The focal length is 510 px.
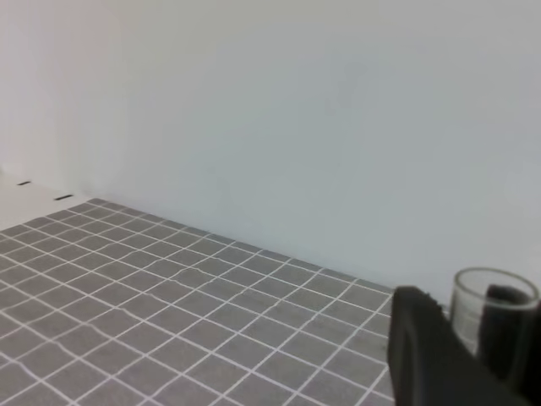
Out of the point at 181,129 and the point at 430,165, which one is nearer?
the point at 430,165

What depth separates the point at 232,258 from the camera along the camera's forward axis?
66.9 cm

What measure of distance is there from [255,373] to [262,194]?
0.28 meters

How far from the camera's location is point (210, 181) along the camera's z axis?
721mm

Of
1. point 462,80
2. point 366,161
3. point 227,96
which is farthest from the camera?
point 227,96

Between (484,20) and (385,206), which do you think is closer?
(484,20)

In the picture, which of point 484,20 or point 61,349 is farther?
point 61,349

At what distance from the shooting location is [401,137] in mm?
532

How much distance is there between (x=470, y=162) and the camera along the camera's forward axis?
1.637ft

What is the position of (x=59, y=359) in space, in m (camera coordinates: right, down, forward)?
(-0.184, 0.130, 0.473)

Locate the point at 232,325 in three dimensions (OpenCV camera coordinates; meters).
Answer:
(-0.030, 0.110, 0.522)

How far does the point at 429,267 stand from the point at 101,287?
0.37 metres

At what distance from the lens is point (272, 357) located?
0.47 metres

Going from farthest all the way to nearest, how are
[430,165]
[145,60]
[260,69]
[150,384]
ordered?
[145,60] → [260,69] → [430,165] → [150,384]

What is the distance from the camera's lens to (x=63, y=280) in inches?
24.35

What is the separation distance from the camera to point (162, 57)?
0.70 metres

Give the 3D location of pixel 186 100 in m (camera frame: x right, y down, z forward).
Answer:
(-0.102, -0.159, 0.698)

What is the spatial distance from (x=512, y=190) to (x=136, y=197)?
56.3 cm

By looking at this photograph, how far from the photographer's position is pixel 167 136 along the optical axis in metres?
0.74

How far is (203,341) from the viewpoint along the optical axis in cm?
49.7

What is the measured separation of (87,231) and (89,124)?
0.652 feet

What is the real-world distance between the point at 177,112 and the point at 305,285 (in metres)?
0.30

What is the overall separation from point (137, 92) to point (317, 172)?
314mm
